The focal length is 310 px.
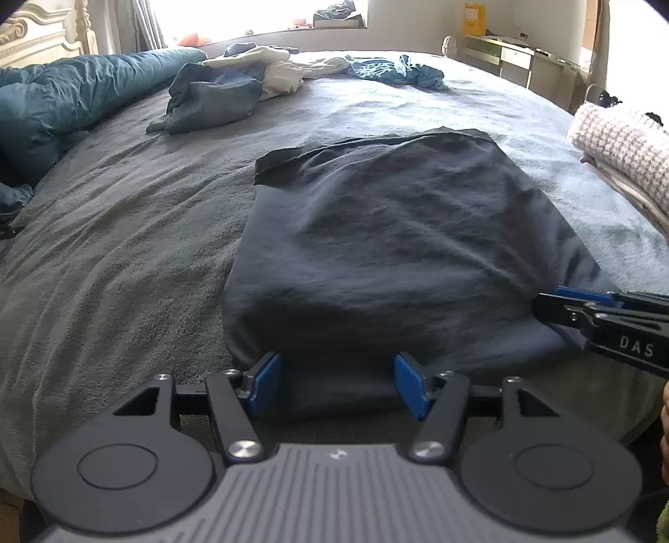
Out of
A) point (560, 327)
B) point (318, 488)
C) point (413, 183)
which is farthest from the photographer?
point (413, 183)

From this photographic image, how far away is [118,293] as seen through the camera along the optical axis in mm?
208

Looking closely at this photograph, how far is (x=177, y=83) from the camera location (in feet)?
1.72

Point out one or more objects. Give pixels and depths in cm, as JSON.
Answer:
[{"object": "grey bed", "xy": [126, 251], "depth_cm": 24.3}, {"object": "part-folded garment", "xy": [401, 251], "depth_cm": 19.6}]

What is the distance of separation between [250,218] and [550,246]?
0.785 ft

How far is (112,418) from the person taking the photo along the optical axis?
62 millimetres

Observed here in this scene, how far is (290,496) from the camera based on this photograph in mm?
49

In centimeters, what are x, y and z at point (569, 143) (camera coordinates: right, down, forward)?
(43.6, -26.6, 41.4)

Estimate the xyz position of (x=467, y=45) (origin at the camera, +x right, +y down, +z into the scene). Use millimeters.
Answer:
(919, -1683, 1541)

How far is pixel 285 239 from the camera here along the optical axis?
0.696 ft

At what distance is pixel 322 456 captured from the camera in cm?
6.1

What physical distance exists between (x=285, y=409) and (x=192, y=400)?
6.7 cm

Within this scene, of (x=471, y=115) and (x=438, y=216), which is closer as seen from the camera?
(x=438, y=216)

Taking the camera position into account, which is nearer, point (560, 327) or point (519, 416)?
point (519, 416)

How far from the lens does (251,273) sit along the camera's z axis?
0.618 feet

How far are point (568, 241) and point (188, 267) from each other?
0.30 meters

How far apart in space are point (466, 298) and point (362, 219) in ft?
0.30

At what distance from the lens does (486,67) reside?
1495 millimetres
